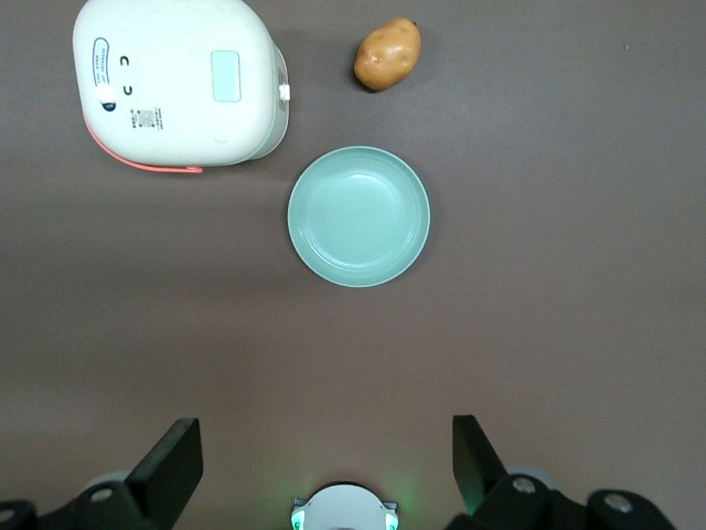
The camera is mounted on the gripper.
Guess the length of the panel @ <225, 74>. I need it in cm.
About 4.5cm

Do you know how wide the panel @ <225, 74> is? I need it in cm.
About 2.5cm

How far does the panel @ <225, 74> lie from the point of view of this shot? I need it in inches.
About 15.5in

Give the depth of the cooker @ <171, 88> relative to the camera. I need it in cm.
About 39.5cm

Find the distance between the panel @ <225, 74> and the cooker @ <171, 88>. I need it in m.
About 0.053m

